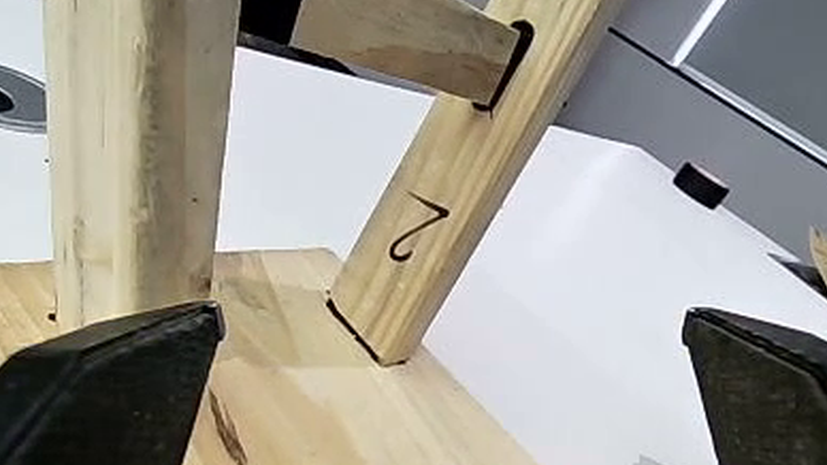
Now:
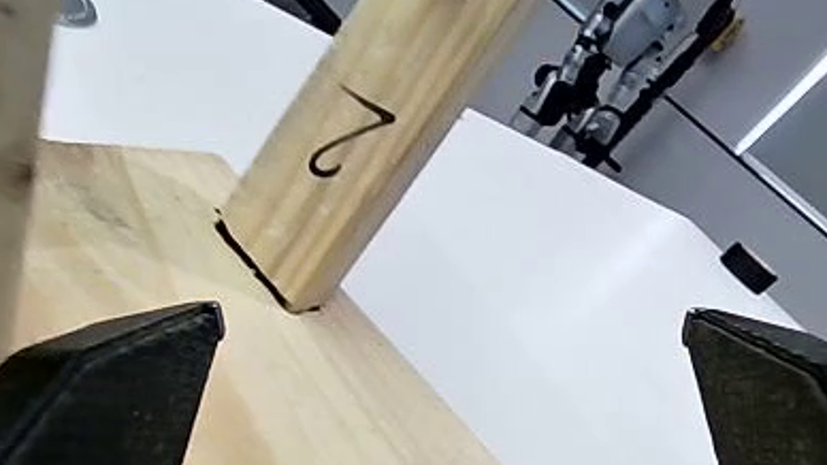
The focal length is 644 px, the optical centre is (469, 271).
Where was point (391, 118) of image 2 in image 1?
moved
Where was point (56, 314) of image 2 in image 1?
hidden
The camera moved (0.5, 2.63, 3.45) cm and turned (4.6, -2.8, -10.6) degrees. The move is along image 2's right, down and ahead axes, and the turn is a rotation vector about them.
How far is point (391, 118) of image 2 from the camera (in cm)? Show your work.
Same point in image 1: it moved, so can't triangulate
Depth ≈ 18.7 cm
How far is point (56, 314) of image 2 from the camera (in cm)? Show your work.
Same point in image 1: hidden, so can't triangulate
Depth ≈ 13.3 cm
